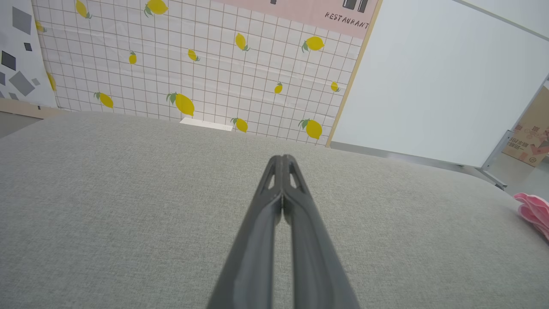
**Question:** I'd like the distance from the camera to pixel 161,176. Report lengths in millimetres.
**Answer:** Looks like 275 millimetres.

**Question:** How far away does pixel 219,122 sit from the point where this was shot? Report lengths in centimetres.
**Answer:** Pixel 219,122 sits about 94.9 centimetres away.

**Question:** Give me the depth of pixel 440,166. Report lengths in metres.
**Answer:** Its depth is about 1.274 metres.

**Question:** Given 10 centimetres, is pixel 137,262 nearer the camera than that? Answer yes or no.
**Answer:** no

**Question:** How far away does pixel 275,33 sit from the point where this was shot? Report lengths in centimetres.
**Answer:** Estimated at 78.0 centimetres.

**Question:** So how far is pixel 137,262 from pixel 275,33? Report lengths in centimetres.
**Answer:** They're about 80.9 centimetres apart.

